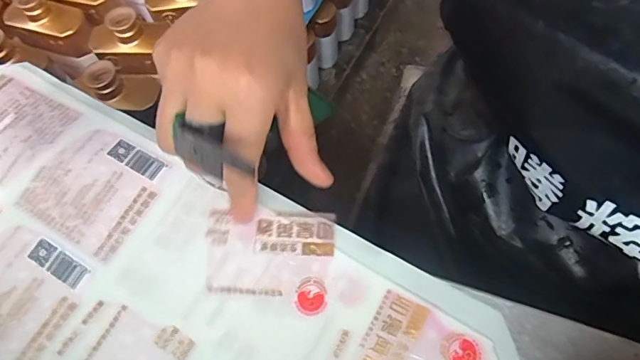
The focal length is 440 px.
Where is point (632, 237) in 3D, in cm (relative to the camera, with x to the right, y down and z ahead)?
(15.2, 2.8, 21.5)

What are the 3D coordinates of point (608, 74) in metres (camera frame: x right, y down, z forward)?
(0.112, -0.041, 0.171)

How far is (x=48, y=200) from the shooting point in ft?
0.880

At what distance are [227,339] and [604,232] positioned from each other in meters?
0.202

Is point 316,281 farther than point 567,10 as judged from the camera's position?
Yes

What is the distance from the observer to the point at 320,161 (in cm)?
24.7

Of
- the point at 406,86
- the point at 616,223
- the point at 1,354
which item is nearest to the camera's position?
the point at 616,223

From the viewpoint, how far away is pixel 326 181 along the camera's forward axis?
0.812 ft

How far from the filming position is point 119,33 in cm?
54.8

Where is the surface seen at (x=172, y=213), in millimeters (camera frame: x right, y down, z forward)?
(-87, 19, 261)

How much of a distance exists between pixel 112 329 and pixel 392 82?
87.5cm

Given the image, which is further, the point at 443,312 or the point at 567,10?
the point at 443,312

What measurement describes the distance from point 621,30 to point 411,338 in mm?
165

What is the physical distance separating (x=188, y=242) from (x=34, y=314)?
9.2cm

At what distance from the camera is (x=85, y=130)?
28.5cm

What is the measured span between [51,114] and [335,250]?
0.684ft

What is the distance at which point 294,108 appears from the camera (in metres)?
0.239

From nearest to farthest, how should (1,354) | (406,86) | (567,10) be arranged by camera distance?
(567,10)
(1,354)
(406,86)

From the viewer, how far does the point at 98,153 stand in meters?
0.277

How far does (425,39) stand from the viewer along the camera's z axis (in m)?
1.088

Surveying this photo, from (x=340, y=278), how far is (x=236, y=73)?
12.0 cm

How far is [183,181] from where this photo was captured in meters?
0.267

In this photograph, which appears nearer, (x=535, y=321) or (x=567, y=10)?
(x=567, y=10)
